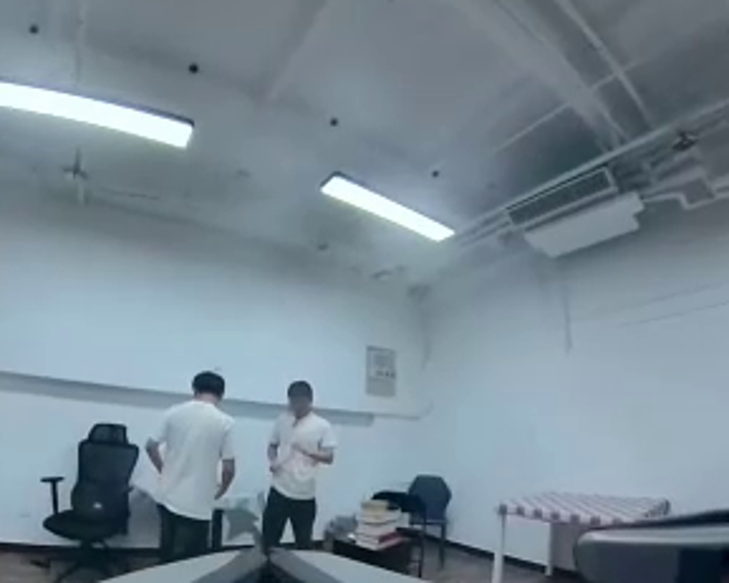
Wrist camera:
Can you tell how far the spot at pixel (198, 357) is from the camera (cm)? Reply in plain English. The distance from the camera to the spot at pixel (198, 357) is 335.7 cm.
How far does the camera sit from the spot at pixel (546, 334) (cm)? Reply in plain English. From the lens, the spot at pixel (546, 334) is about 403.0 cm away.
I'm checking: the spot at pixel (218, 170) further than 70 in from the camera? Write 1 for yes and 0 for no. 1
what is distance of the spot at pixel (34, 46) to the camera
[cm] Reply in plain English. The spot at pixel (34, 46) is at a depth of 186.8 cm.
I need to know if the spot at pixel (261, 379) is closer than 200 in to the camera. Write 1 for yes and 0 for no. 1
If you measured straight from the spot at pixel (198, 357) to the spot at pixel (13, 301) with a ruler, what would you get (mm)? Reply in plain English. The actual distance between the spot at pixel (198, 357) and the spot at pixel (13, 301) is close to 1795 mm.
